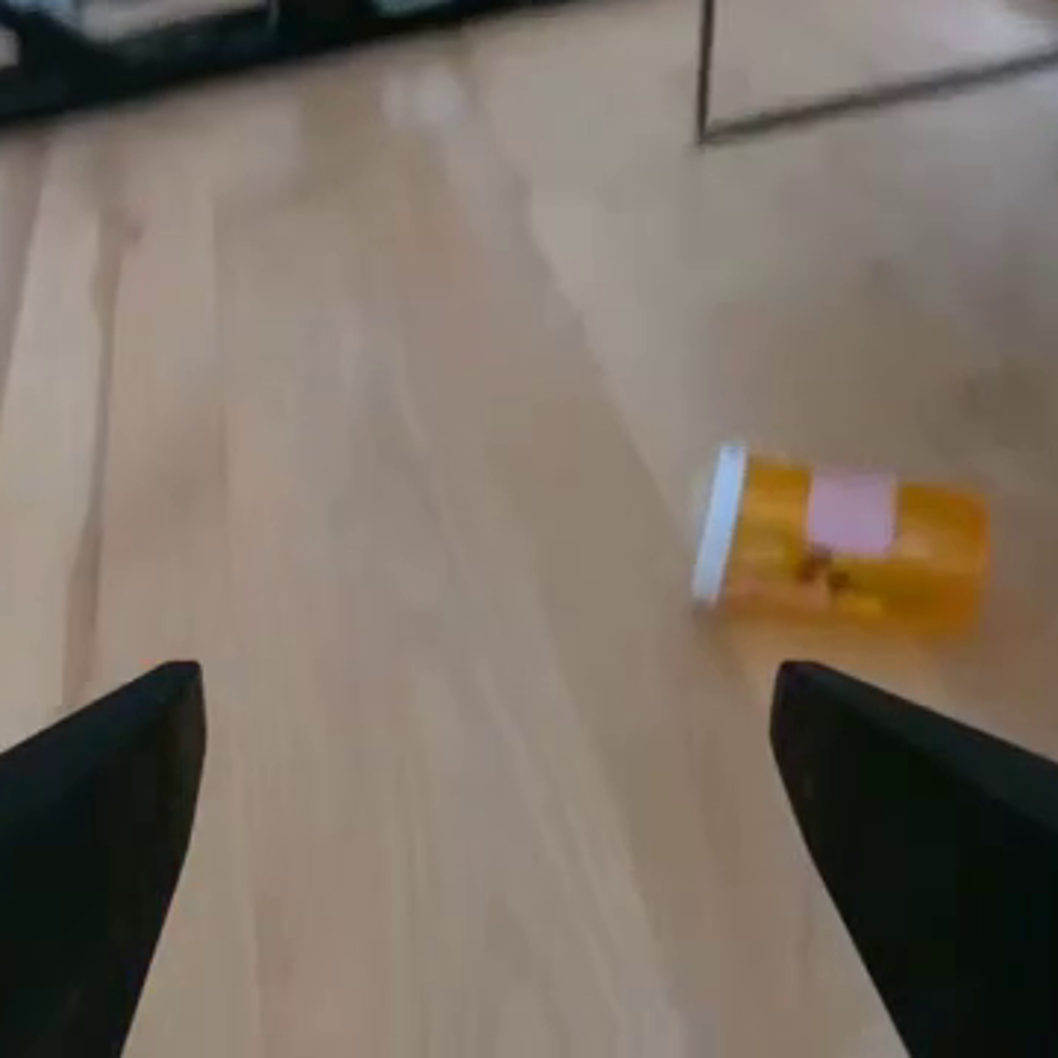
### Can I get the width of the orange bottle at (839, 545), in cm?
4.0

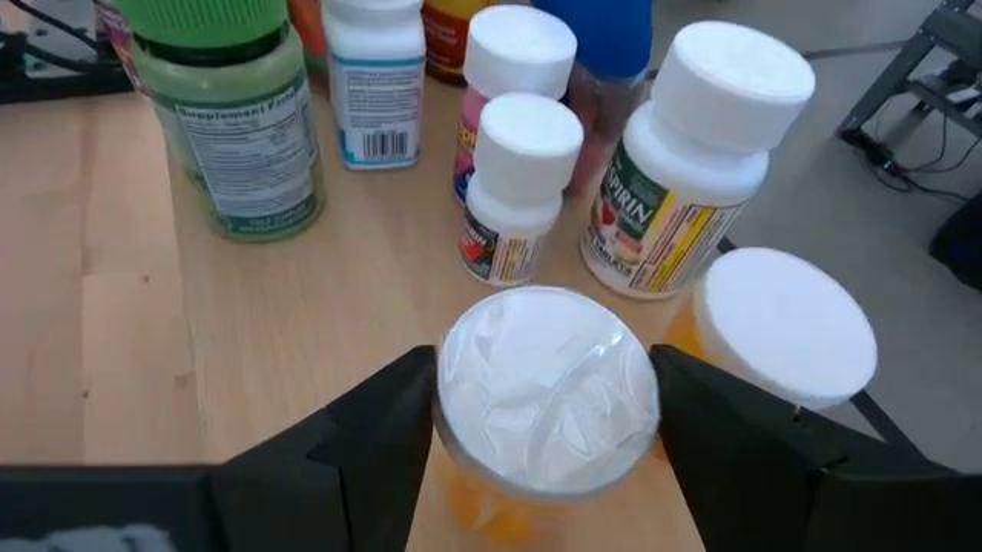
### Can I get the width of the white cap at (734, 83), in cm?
4.0

